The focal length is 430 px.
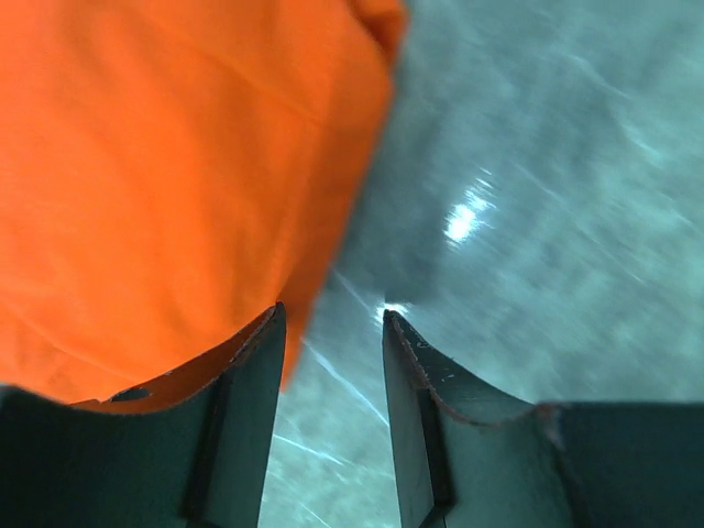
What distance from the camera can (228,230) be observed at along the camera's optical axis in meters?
0.15

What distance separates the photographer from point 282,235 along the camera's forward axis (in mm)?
148

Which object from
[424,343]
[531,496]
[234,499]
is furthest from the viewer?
[424,343]

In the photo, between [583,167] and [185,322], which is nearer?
[583,167]

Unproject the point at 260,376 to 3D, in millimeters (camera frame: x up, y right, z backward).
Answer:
(-28, -23, -109)

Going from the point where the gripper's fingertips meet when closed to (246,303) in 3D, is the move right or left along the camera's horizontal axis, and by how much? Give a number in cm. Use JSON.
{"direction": "left", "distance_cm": 3.2}

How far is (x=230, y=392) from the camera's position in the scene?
0.08 metres

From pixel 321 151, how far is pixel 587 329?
0.12m

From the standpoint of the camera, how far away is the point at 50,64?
0.14 m

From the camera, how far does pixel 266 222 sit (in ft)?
0.48

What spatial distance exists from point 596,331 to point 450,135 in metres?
0.09

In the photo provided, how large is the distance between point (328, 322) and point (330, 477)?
0.275ft

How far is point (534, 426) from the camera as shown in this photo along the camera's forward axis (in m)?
0.04

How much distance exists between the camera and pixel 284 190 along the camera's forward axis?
0.14 metres

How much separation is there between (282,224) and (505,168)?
7.6cm

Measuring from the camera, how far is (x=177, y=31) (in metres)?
0.13

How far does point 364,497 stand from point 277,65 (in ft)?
0.62

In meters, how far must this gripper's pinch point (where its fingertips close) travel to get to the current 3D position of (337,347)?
0.03

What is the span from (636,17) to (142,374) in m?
0.20

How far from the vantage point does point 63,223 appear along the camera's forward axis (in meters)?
0.15

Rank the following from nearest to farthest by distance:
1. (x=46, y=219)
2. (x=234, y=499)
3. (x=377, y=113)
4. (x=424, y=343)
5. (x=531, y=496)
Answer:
(x=531, y=496), (x=234, y=499), (x=424, y=343), (x=377, y=113), (x=46, y=219)

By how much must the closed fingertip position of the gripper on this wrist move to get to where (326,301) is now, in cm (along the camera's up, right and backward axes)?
(0.4, -0.3, -1.5)

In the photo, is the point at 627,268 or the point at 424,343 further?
the point at 627,268

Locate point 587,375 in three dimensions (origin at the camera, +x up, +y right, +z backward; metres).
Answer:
(-0.042, 0.092, -0.166)

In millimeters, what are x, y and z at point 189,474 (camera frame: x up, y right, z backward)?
(-31, -24, -64)

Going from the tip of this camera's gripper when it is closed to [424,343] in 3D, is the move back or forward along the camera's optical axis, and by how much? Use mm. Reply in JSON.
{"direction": "back", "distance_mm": 39}
